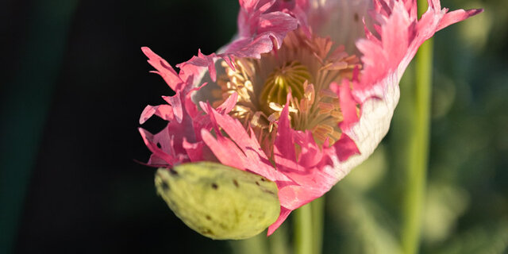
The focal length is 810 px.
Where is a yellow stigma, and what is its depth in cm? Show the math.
Pixel: (283, 85)
Opposite edges: (259, 105), (305, 67)
Size in pixels = sqrt((305 - 259)^2 + (105 - 67)^2) = 60 px
Actual size: about 1.3 cm
Depth = focal length * actual size / size in pixels = 810 * 1.3 / 60 = 17.6 cm
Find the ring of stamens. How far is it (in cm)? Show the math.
Pixel: (285, 77)
Opposite edges: (213, 102), (352, 75)
Size in pixels = sqrt((352 - 213)^2 + (102 - 75)^2) = 142 px
Actual size: about 3.1 cm
Depth = focal length * actual size / size in pixels = 810 * 3.1 / 142 = 17.7 cm
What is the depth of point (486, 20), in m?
0.22
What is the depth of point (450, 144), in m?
0.22
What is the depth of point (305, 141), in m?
0.14
